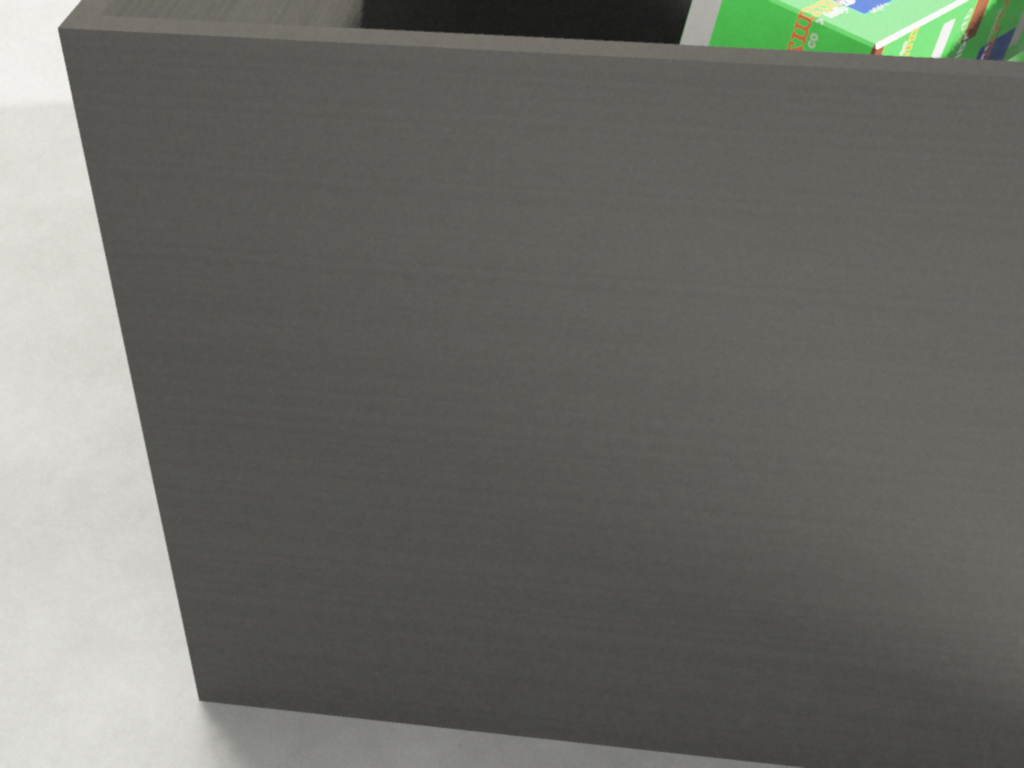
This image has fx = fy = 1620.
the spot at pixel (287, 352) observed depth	15.8 inches.
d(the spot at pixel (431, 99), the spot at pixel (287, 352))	3.3 inches.
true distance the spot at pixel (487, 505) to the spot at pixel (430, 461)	0.8 inches.
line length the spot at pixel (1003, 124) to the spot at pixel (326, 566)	8.5 inches.
